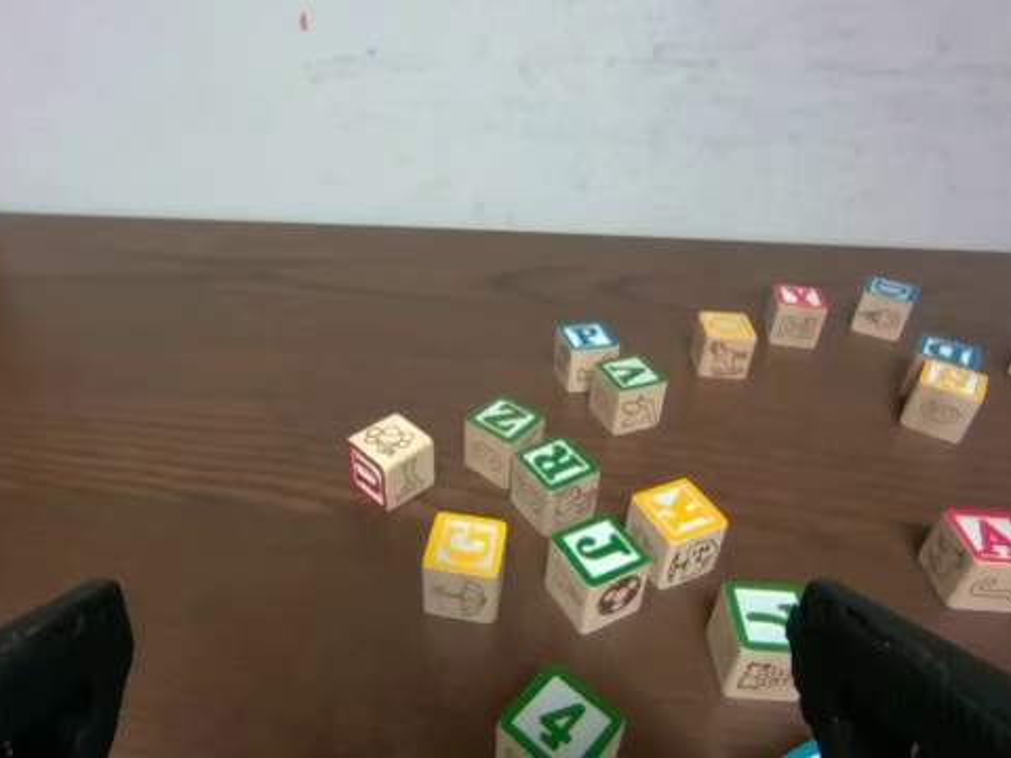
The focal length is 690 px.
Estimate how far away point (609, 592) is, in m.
0.265
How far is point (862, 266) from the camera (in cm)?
54.6
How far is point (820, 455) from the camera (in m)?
0.362
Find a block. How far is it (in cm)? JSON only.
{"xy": [677, 523], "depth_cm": 28.4}
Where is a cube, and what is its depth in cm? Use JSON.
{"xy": [466, 540], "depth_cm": 27.6}
